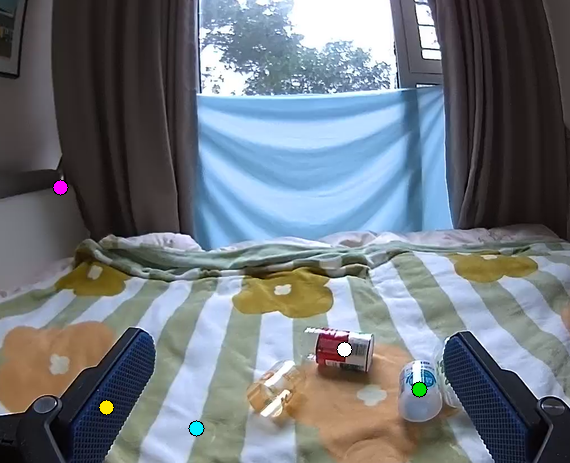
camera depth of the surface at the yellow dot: 7.5 cm
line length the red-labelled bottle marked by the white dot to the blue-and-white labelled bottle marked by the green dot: 16.8 cm
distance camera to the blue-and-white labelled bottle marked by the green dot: 39.0 cm
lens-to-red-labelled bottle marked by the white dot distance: 54.0 cm
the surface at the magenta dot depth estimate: 111.9 cm
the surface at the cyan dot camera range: 42.3 cm
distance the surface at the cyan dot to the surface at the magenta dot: 110.8 cm
